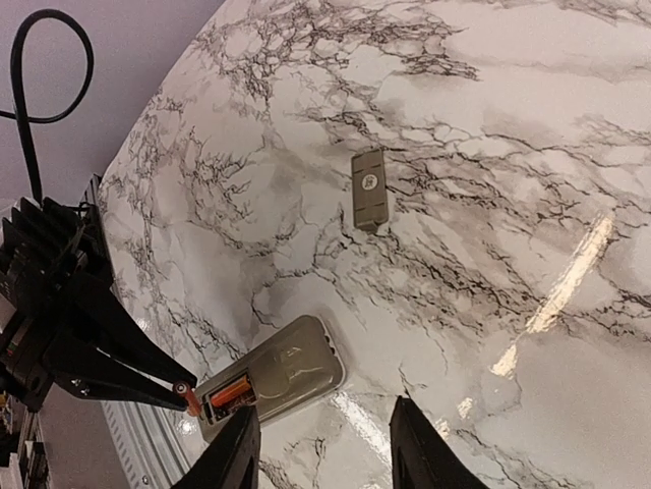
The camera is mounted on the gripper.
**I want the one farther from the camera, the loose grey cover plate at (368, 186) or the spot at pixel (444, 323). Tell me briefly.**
Looks like the loose grey cover plate at (368, 186).

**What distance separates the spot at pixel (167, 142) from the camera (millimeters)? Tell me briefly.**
About 447mm.

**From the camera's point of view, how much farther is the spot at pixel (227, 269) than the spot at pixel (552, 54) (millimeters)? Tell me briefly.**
Roughly 113mm farther from the camera.

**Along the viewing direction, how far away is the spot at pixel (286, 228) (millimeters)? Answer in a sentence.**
It's 264mm away.

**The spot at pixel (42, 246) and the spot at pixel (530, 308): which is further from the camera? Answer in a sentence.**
The more distant is the spot at pixel (530, 308).

